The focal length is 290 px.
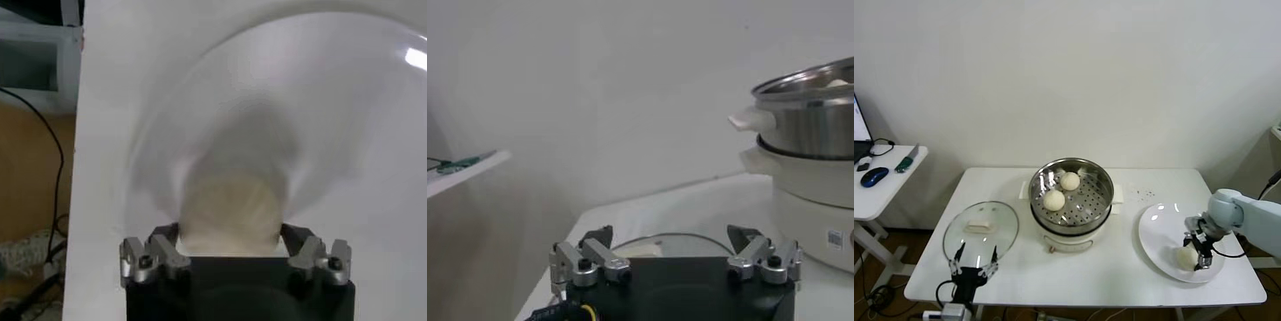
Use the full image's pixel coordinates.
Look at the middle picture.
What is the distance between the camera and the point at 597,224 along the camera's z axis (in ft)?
2.141

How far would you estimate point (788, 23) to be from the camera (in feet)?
1.961

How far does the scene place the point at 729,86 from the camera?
64.8 centimetres

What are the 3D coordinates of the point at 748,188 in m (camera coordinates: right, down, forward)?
(0.235, 0.060, 0.610)

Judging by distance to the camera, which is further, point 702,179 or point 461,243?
point 461,243

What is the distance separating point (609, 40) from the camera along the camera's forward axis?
652 millimetres

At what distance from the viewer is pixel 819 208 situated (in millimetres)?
313

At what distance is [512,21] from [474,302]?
82.3 centimetres

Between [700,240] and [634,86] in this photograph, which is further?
[634,86]

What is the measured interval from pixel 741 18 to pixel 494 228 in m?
0.829

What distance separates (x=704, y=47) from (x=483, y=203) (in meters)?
0.705

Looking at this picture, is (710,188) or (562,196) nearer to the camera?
(710,188)

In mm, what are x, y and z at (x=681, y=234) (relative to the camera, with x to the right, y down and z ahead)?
(74, 132, 510)

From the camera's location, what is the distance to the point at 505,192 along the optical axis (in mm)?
785

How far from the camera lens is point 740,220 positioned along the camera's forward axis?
0.499 meters

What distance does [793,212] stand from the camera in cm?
35.4

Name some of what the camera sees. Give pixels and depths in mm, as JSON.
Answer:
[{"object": "steamer", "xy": [849, 165], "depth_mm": 266}]

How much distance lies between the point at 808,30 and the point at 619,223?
0.587 meters
